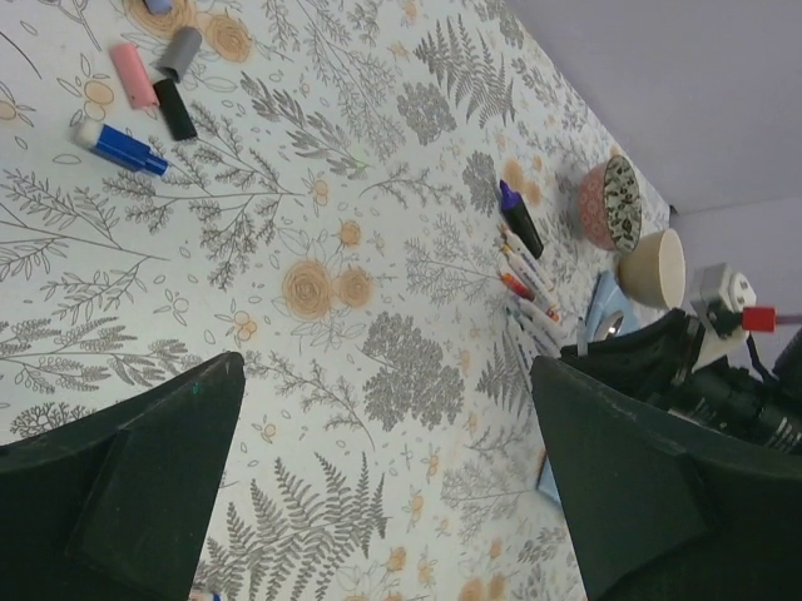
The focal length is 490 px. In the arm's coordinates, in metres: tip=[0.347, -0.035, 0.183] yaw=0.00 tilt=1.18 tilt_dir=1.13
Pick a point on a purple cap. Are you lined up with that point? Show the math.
Purple cap: pixel (520, 219)
Where the gripper would land, going straight down: (171, 360)
Error right in the picture: about 0.328 m
Error up in the picture: about 0.141 m
Picture right, in the arm's axes = (cos(yaw), sin(yaw)) = (cos(0.00), sin(0.00)) = (1.000, 0.000)
Picture up, in the arm's axes = (-sin(yaw), cos(yaw)) = (0.000, 1.000)
Move = error right * picture right + error up * picture up = 0.328 * (1.000, 0.000) + 0.141 * (0.000, 1.000) = (0.328, 0.141) m
New position = tip + move = (0.347, -0.035) + (0.328, 0.141) = (0.675, 0.106) m
Length of the move = sqrt(0.328^2 + 0.141^2) = 0.357 m
Lined up (within 0.02 m)? 0.357 >= 0.02, so no
